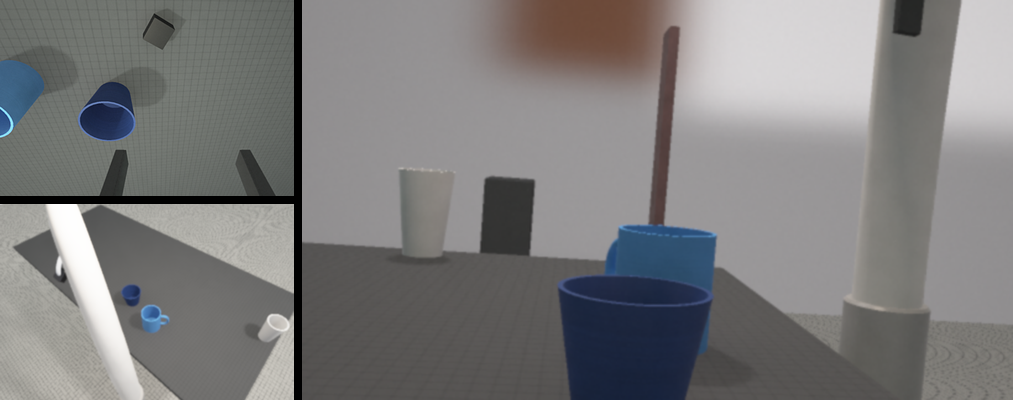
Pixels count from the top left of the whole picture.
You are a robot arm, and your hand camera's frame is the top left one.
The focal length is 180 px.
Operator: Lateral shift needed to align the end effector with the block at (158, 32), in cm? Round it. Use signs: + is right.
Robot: -2
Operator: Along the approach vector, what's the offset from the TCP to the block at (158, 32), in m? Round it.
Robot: 0.20
